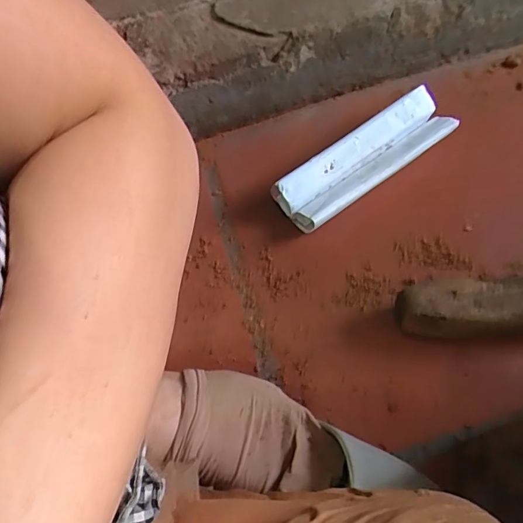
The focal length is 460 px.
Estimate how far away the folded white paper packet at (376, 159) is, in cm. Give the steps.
Opposite edges: (283, 212), (435, 106)
Physical size ≈ 20.9 cm
Size in the image = √((435 - 283)² + (212 - 106)²) = 185 px
Distance from the camera = focal length · physical size / size in the image = 460 · 20.9 / 185 = 52.0 cm
